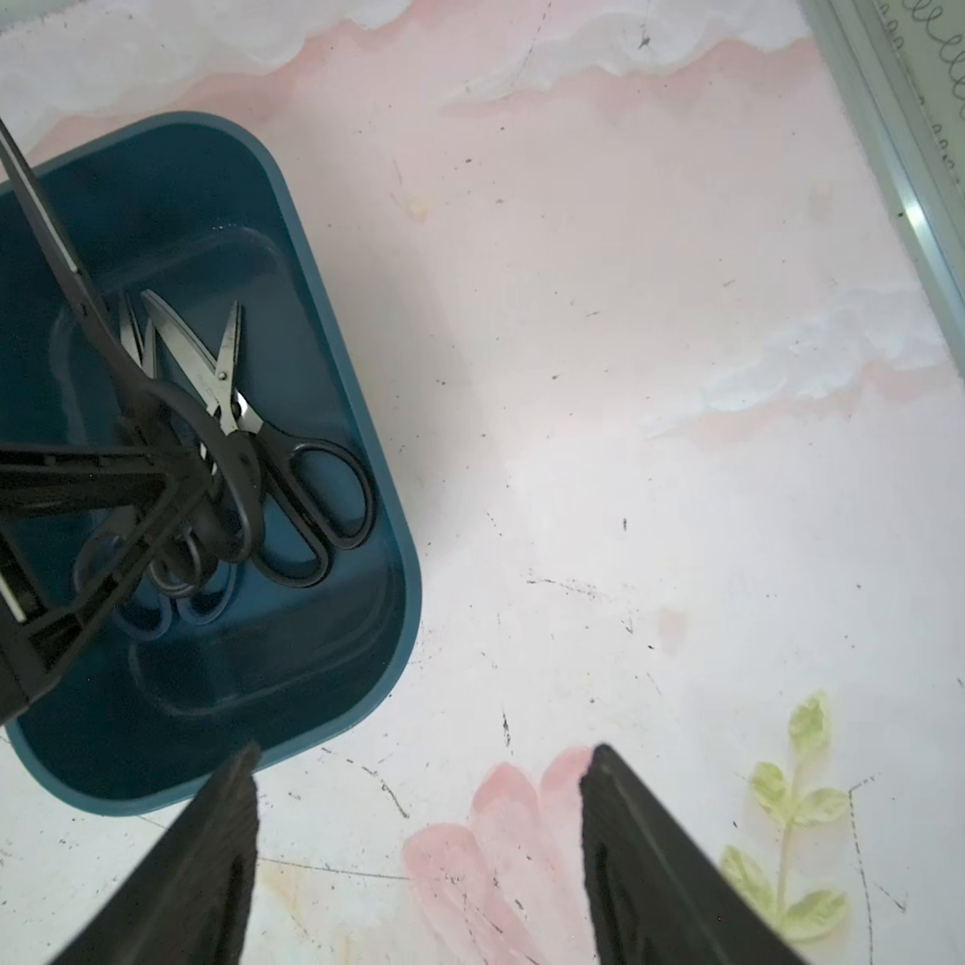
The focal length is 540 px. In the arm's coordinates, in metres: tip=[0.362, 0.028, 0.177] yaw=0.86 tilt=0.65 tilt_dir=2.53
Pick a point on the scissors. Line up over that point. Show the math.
Scissors: pixel (273, 450)
Going straight down, the gripper lands at: (442, 658)
Gap right in the picture ≈ -0.080 m
Gap up in the picture ≈ 0.090 m
Picture right, in the arm's axes = (cos(yaw), sin(yaw)) = (cos(0.86), sin(0.86)) = (0.652, 0.758)
Picture up, in the arm's axes = (-sin(yaw), cos(yaw)) = (-0.758, 0.652)
Move = gap right × picture right + gap up × picture up = -0.080 × (0.652, 0.758) + 0.090 × (-0.758, 0.652) = (-0.120, -0.002) m
Target = tip + move = (0.362, 0.028) + (-0.120, -0.002) = (0.242, 0.026) m
Distance to move = √((-0.120)² + (-0.002)²) = 0.120 m
Lined up to begin with (within 0.02 m)? 0.120 ≥ 0.02, so no
